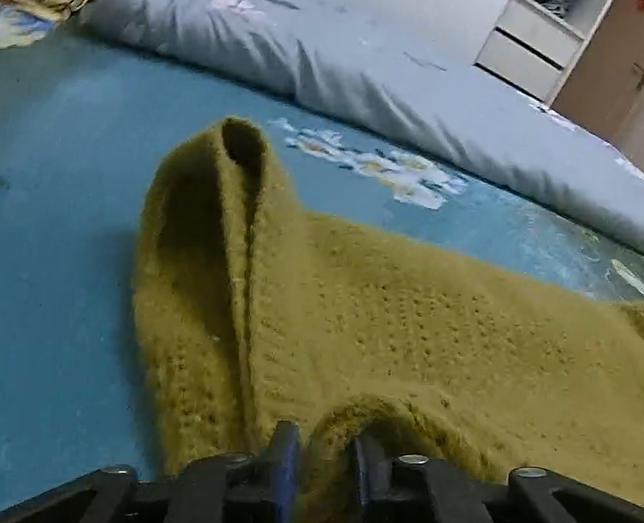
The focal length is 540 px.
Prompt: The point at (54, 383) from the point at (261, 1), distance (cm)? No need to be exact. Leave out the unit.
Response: 82

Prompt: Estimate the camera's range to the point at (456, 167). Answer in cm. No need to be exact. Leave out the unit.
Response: 67

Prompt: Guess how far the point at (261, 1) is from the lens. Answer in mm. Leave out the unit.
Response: 847

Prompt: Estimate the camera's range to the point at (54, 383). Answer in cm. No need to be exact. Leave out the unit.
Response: 19

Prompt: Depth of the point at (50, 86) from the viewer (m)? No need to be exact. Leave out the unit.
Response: 0.40

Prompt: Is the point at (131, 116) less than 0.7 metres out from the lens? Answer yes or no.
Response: Yes.

